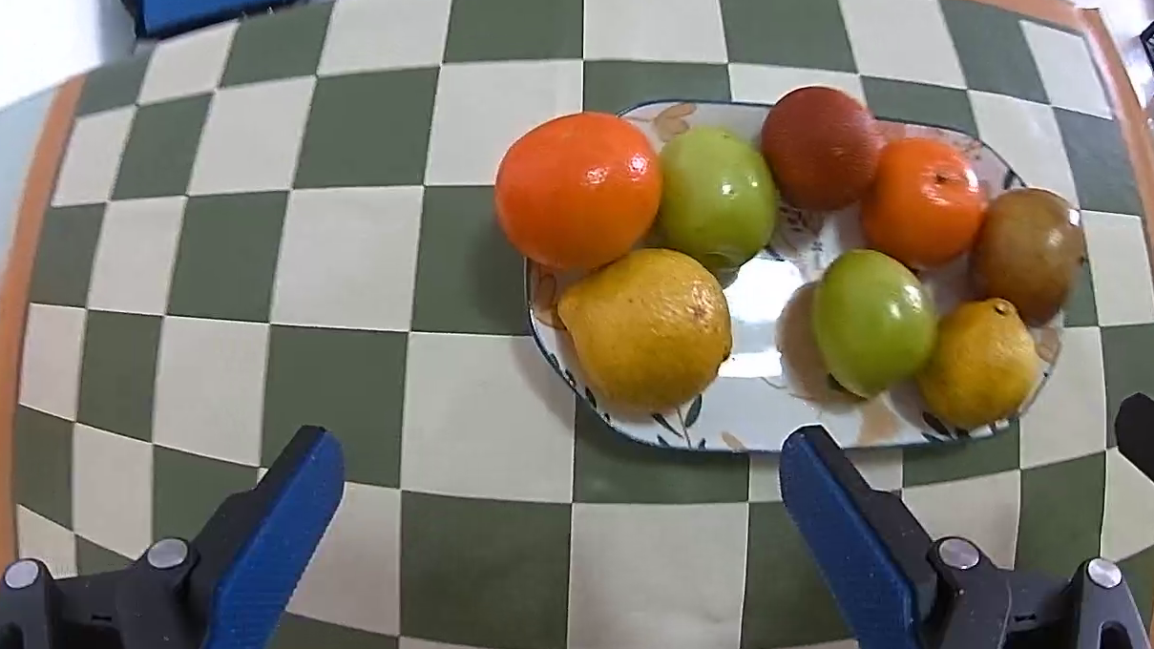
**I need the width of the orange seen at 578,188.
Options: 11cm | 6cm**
6cm

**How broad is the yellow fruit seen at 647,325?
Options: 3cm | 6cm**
6cm

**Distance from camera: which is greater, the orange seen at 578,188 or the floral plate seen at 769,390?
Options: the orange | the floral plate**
the floral plate

